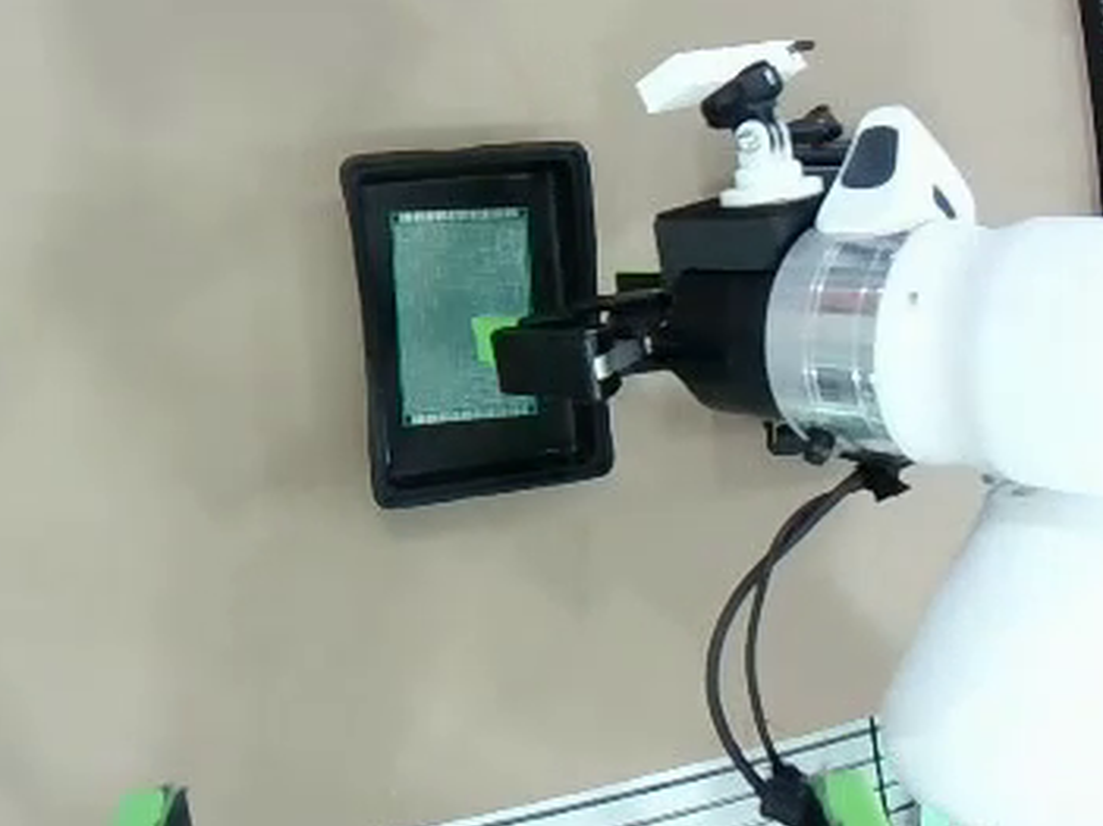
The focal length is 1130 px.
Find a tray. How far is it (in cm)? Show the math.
Location: (381, 362)
Endpoints: (462, 147), (498, 491)
Size in the image = √((498 - 462)² + (491 - 147)²) = 346 px
Real size ≈ 18.9 cm
Distance from the camera = focal length · real size / size in the image = 1130 · 18.9 / 346 = 61.7 cm
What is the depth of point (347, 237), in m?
0.613
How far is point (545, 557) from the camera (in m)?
0.674
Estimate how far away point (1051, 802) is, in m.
0.326
